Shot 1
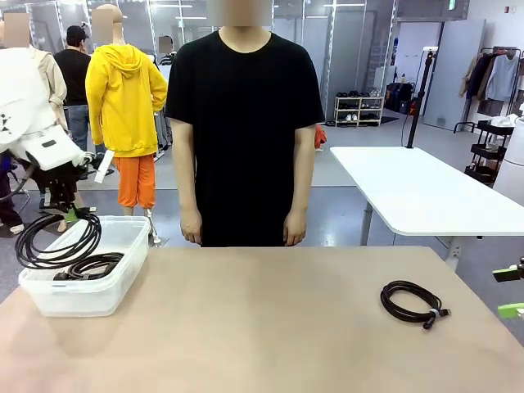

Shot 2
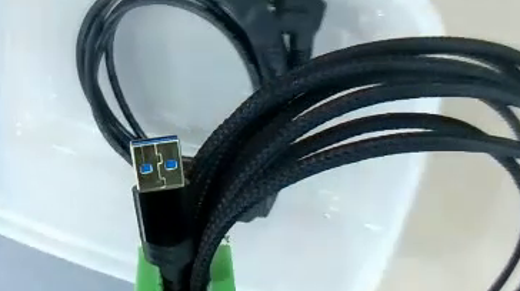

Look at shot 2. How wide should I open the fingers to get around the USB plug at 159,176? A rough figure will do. 11 mm
